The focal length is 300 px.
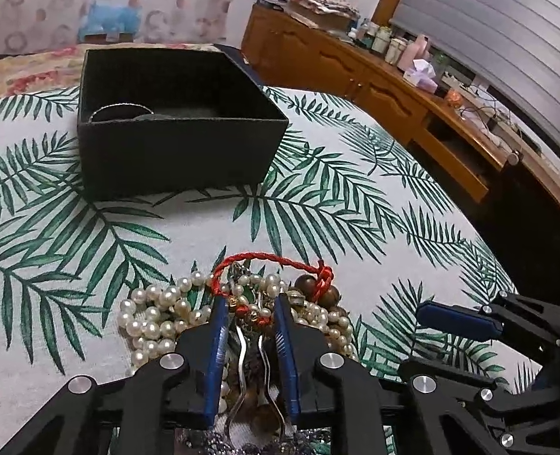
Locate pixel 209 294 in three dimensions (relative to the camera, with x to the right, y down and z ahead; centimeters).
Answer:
(-3.6, 3.5, 15.0)

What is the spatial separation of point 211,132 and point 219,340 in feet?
0.393

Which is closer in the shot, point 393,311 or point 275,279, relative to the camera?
point 275,279

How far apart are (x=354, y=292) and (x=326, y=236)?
0.047m

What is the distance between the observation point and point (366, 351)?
165 millimetres

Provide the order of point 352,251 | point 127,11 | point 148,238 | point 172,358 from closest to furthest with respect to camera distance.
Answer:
point 172,358
point 148,238
point 352,251
point 127,11

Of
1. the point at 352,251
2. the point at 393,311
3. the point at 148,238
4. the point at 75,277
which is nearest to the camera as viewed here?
the point at 75,277

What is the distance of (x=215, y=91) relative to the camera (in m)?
0.260

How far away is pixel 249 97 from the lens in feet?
0.723

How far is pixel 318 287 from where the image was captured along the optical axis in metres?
0.163

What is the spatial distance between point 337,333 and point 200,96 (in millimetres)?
235

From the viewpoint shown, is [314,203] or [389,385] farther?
[314,203]

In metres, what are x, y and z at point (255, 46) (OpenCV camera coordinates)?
(-0.144, -1.270, 1.854)

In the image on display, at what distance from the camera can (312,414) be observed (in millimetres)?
64

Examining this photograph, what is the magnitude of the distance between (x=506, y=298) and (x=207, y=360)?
0.654 feet

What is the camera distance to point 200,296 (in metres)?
0.148

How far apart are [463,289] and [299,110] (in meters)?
0.267

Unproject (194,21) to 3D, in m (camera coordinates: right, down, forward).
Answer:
(-0.541, -1.381, 1.635)

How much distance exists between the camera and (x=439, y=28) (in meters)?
1.279

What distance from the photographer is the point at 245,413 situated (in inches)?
4.57

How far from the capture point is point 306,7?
142.0 cm

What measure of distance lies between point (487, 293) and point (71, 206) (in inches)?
14.36

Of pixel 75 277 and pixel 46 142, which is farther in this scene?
pixel 46 142
